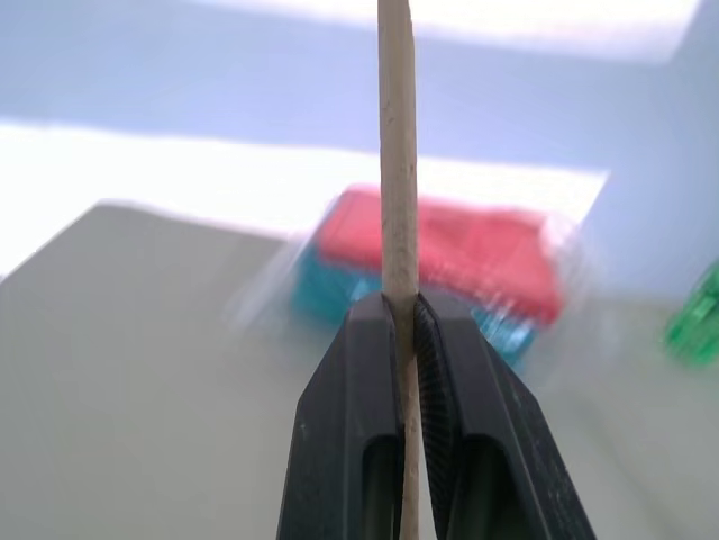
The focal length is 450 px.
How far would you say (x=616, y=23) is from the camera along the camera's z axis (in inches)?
23.87

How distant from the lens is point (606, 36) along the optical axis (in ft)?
2.017

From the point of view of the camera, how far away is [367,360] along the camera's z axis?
0.069 metres

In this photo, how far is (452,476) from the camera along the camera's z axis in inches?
2.47

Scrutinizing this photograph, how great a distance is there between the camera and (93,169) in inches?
28.16

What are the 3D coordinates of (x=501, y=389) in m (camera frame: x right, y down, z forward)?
(0.021, 0.017, 0.066)

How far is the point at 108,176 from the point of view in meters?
0.722

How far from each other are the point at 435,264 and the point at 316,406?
1.244ft

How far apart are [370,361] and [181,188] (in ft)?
2.439

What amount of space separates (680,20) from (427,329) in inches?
30.18

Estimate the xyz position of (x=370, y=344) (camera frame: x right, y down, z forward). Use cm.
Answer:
(0.2, 1.2, 7.2)

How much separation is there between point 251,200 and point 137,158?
189 millimetres

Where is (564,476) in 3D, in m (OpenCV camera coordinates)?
(0.027, 0.027, 0.058)

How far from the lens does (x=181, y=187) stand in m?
0.733

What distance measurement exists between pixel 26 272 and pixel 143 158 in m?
0.327

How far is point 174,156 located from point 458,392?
742 mm

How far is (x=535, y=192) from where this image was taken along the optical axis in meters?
0.738

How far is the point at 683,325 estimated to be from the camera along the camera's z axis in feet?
1.509
